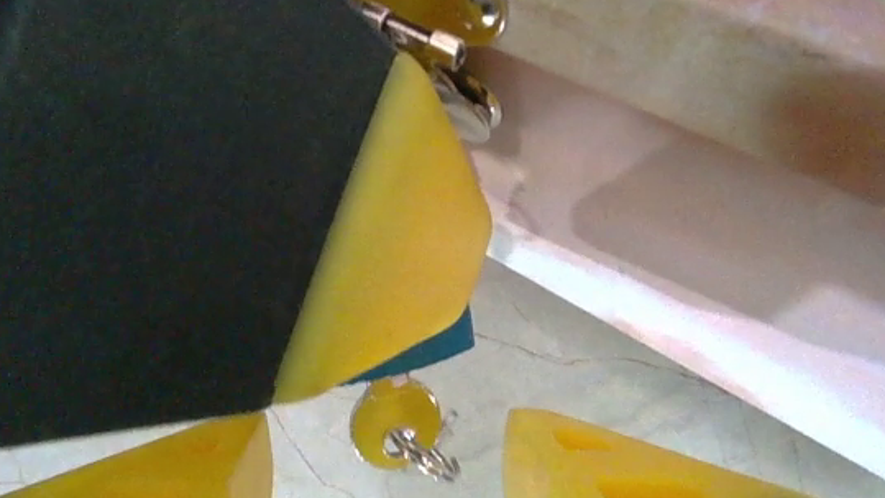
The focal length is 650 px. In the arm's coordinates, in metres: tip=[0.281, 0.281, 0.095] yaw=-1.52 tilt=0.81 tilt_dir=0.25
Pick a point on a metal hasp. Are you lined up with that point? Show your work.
Metal hasp: pixel (412, 2)
Spot straight below the gripper: (451, 433)
Error right in the picture ≈ 0.011 m (measured in the arm's xy plane; from this camera angle, the point appears left of the landing spot)
Error up in the picture ≈ 0.055 m
Picture right, in the arm's axes = (cos(yaw), sin(yaw)) = (cos(-1.52), sin(-1.52)) = (0.051, -0.999)
Picture up, in the arm's axes = (-sin(yaw), cos(yaw)) = (0.999, 0.051)
Move = error right × picture right + error up × picture up = 0.011 × (0.051, -0.999) + 0.055 × (0.999, 0.051) = (0.056, -0.008) m
Goal = tip + move = (0.281, 0.281) + (0.056, -0.008) = (0.337, 0.273) m
Length of the move = √(0.056² + (-0.008)²) = 0.057 m
Lined up (within 0.02 m)? 0.057 ≥ 0.02, so no
